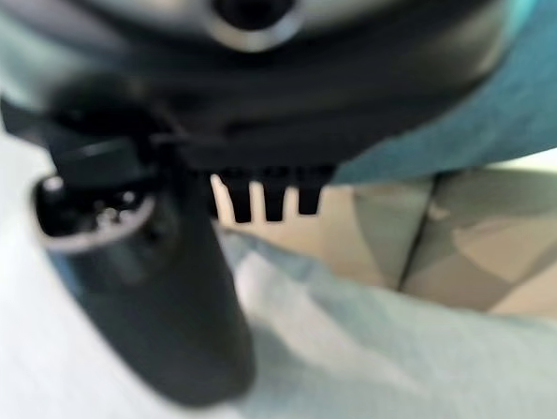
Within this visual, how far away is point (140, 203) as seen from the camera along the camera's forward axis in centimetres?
6.1

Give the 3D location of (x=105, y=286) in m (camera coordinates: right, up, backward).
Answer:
(-0.039, -0.017, -0.061)

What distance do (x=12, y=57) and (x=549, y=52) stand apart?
227 mm

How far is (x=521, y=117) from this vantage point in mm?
187

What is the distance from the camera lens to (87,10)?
4.1 centimetres

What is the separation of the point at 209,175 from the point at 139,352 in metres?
0.058

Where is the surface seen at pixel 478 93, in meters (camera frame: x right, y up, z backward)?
(0.119, 0.069, -0.176)

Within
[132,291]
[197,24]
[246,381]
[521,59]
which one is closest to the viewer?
[197,24]

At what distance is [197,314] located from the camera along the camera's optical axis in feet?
0.262

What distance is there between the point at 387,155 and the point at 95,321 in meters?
0.203

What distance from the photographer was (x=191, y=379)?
0.091 m

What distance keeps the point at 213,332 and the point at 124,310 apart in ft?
0.099

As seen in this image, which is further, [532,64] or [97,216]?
[532,64]

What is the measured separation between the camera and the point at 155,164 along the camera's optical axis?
2.45 inches

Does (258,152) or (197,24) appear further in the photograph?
(258,152)

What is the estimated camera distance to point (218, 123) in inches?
2.28

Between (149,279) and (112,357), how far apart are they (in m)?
0.130

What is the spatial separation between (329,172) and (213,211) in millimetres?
61

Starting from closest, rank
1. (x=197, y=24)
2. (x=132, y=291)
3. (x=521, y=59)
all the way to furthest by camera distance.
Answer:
(x=197, y=24), (x=132, y=291), (x=521, y=59)

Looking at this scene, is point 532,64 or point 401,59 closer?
point 401,59

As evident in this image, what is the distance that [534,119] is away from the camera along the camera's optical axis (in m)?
0.189

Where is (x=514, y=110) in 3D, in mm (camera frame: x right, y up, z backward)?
(147, 62, -183)

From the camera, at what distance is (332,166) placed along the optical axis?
0.092m
